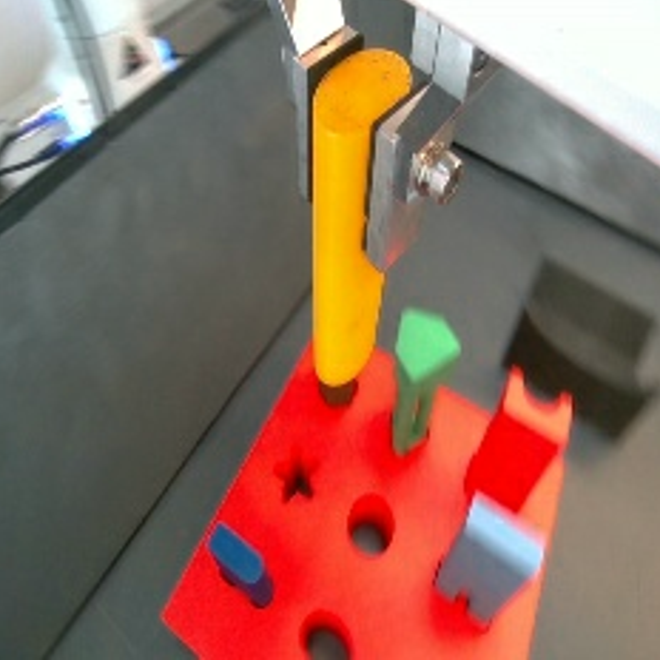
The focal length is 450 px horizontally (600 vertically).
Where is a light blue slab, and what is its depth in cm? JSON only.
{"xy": [487, 550], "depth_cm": 24.4}
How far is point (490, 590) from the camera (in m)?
0.270
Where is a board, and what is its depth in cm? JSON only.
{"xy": [271, 493], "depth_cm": 35.4}
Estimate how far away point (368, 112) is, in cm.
12.2
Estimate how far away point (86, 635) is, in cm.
35.2
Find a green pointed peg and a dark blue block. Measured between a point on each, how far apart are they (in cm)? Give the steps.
Green pointed peg: pixel (419, 385), depth ≈ 29.6 cm
Dark blue block: pixel (243, 567), depth ≈ 28.0 cm
Offset in the image plane ≈ 14.2 cm
Depth offset = 29.6 - 28.0 = 1.6 cm
Distance = √(offset in the image plane² + depth offset²) = √(14.2² + 1.6²) = 14.3 cm
